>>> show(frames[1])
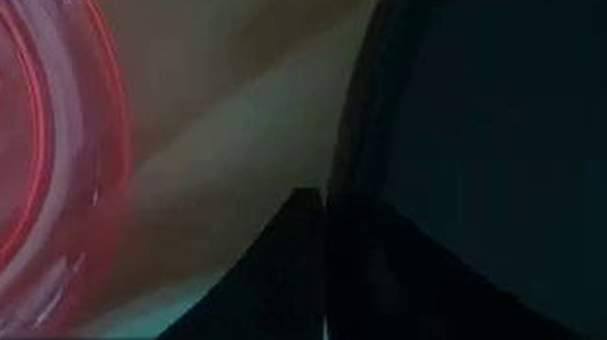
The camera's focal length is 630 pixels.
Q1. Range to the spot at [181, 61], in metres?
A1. 0.142

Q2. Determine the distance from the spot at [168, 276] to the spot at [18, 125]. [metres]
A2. 0.060

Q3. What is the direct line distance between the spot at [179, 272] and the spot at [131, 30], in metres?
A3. 0.072

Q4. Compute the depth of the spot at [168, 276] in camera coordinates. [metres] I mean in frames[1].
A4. 0.177

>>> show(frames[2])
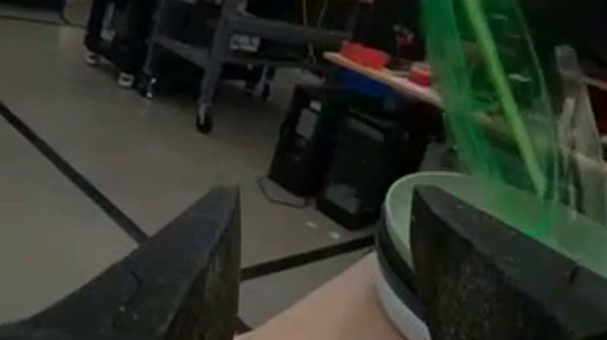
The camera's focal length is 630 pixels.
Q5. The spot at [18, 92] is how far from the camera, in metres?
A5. 3.543

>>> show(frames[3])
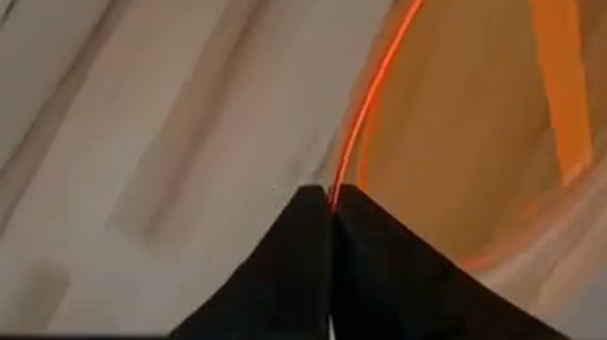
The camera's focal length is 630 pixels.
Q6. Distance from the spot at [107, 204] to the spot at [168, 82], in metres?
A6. 0.070

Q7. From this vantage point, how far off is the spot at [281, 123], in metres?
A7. 0.353

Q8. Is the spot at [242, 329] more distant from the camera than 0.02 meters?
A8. yes

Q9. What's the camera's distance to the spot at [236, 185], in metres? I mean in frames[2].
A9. 3.311

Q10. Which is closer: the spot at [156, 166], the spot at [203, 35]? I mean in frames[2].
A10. spot at [156, 166]

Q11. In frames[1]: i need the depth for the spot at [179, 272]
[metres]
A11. 0.177

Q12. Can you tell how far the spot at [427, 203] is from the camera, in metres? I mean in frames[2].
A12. 0.100

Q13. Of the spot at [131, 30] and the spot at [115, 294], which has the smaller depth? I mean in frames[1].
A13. spot at [131, 30]

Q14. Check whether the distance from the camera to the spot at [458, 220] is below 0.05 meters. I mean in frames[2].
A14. no

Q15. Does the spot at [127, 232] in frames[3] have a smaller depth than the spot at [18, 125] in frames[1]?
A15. no

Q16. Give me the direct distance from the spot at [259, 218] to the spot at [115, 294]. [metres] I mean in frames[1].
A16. 0.045

